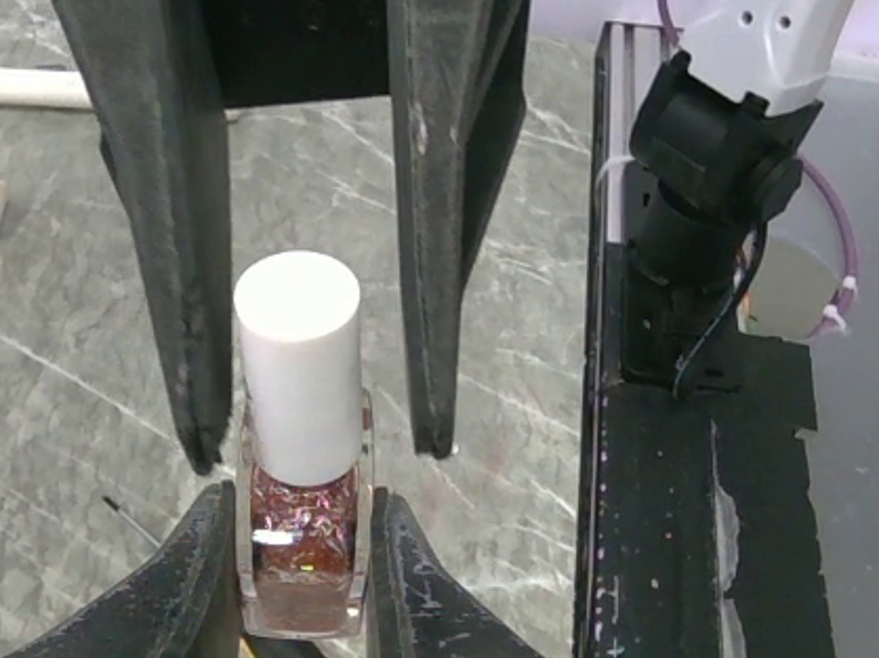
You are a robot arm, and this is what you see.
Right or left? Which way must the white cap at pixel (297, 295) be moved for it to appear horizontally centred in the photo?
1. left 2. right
2
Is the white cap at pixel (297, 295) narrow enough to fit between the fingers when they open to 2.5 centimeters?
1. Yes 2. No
1
